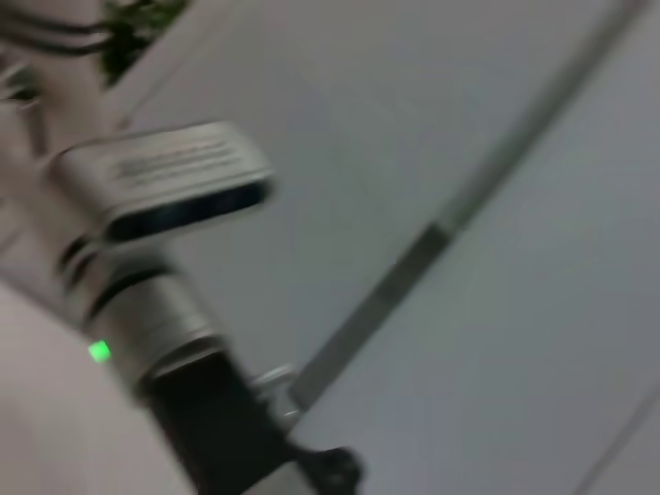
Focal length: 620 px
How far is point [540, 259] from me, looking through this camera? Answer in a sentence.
Measured from the camera, point [540, 259] is 0.919 metres away.

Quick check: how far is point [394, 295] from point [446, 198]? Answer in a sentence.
Point [394, 295] and point [446, 198] are 0.179 metres apart.

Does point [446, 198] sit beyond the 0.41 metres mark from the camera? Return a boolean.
true

